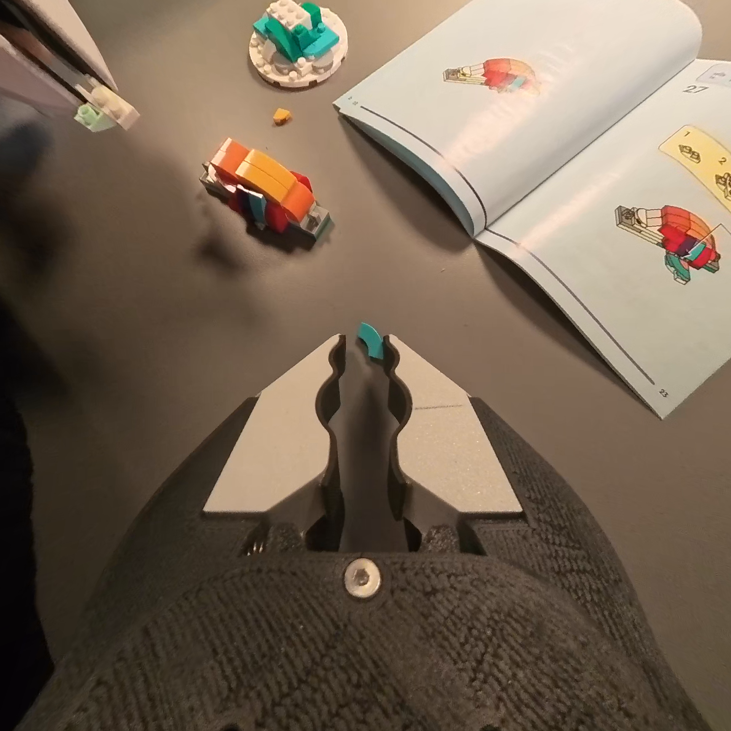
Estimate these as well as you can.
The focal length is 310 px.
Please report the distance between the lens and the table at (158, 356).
16.6 cm
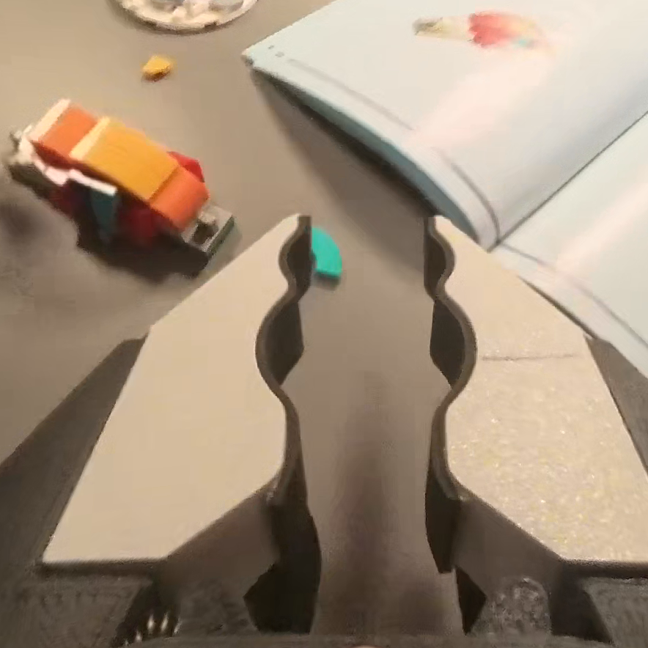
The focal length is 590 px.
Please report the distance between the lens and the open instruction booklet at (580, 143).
19.3 cm
